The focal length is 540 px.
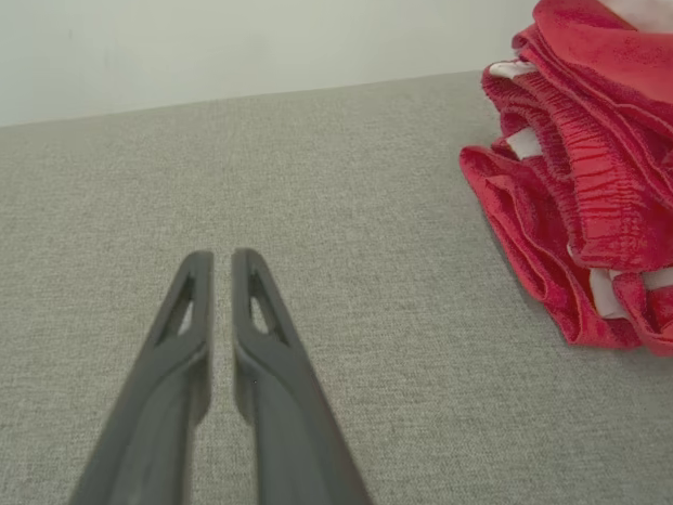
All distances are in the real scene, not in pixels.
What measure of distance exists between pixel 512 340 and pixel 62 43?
58.5 centimetres

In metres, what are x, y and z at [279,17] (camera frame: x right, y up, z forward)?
(-0.067, 0.269, 0.603)

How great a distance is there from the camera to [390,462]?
0.628 ft

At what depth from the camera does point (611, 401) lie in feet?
0.698

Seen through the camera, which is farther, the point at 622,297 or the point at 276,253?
the point at 276,253

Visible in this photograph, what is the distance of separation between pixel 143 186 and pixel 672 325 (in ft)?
0.885

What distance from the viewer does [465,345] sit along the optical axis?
229 millimetres

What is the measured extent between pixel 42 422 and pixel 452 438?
0.514ft

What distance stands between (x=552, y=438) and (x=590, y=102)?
0.418 ft

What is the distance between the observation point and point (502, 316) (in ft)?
0.789

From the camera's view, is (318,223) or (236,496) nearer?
(236,496)

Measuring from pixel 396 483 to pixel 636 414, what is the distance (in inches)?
3.64

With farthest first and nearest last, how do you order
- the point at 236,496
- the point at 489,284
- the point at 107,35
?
1. the point at 107,35
2. the point at 489,284
3. the point at 236,496

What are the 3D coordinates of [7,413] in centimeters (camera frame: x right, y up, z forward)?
(-13.3, -6.6, 19.4)

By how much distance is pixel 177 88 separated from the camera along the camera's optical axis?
24.55 inches

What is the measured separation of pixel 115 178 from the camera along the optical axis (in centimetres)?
32.7

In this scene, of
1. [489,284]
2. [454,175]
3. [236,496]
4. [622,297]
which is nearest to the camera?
[236,496]

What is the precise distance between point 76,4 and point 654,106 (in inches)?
22.64

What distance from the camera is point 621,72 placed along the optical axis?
0.242 metres

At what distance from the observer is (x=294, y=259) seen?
0.263 metres

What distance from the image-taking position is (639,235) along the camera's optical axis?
0.682 ft

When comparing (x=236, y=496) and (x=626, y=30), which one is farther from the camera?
(x=626, y=30)

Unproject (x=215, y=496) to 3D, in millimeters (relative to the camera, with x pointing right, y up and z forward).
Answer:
(-42, -85, 178)
